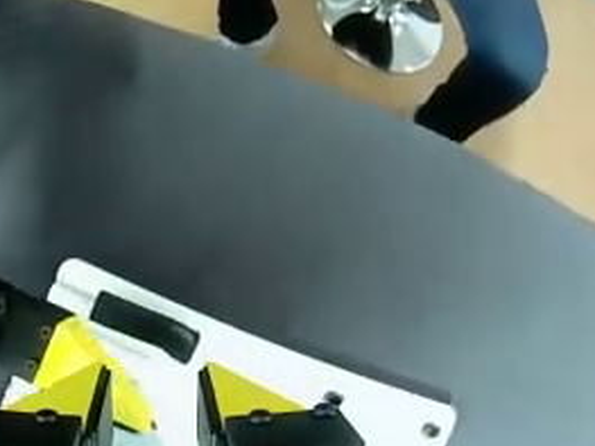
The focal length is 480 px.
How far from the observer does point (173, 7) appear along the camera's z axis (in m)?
1.173

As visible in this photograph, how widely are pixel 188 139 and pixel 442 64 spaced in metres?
1.166

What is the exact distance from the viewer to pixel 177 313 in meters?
0.297

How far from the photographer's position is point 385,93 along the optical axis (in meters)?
1.244

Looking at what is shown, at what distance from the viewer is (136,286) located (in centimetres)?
29.8

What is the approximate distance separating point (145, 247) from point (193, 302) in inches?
1.91

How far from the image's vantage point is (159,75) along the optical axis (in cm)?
33.2

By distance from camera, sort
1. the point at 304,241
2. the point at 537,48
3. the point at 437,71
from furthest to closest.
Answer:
the point at 437,71 → the point at 537,48 → the point at 304,241

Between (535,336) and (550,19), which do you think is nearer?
(535,336)

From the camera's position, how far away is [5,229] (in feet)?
0.957

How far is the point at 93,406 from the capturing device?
0.084 m

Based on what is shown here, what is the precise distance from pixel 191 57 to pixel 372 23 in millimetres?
1055

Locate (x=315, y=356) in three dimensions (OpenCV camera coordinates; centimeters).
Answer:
(1.5, 8.9, 31.7)

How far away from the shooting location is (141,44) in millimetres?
334

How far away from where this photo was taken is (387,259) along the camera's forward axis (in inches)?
13.28

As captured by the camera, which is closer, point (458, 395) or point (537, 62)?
point (458, 395)

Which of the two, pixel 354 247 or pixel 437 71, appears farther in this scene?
pixel 437 71

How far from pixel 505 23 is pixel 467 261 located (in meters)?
0.522

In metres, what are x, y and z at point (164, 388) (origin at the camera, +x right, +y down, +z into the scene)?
(-0.081, 0.107, 0.287)

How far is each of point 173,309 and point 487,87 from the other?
705 mm

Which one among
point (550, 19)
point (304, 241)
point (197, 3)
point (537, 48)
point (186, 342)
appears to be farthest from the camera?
point (550, 19)

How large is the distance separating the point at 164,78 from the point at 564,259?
1.178 feet

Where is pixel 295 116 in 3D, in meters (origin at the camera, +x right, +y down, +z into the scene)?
(0.000, -0.077, 0.344)
